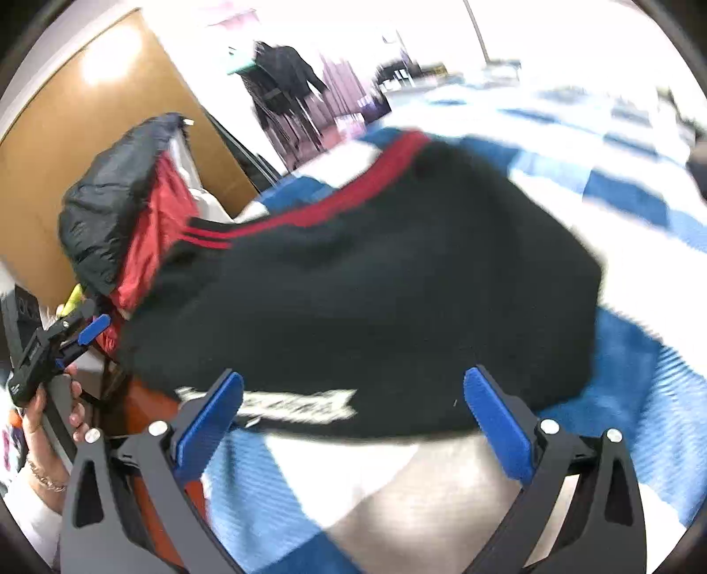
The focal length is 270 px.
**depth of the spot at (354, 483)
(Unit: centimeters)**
16.2 centimeters

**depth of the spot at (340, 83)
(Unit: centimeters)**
299.9 centimeters

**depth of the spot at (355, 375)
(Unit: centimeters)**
17.5 centimeters

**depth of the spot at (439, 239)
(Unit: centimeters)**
20.8 centimeters

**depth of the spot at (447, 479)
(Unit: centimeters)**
14.2 centimeters

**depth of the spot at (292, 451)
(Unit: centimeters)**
19.2 centimeters

